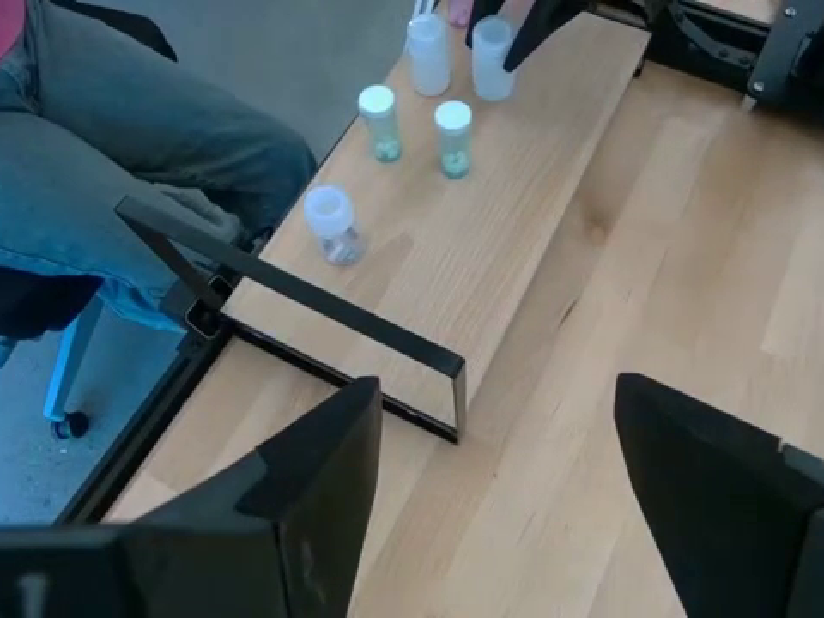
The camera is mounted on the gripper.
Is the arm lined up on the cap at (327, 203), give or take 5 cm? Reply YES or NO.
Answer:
NO.
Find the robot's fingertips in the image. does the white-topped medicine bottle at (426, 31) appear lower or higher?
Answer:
Higher.
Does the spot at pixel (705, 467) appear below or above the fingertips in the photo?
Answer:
Below.
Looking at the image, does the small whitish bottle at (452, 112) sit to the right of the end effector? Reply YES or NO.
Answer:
NO.
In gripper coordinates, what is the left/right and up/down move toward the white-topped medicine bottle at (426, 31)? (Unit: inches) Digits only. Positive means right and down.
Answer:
-1.5, -4.2
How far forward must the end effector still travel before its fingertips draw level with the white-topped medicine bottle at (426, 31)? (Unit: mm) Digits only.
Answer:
386
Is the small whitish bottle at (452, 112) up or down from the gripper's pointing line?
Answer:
up
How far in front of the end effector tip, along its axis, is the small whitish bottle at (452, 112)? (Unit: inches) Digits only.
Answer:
12.7
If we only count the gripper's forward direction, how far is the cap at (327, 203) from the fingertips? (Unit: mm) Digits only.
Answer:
274
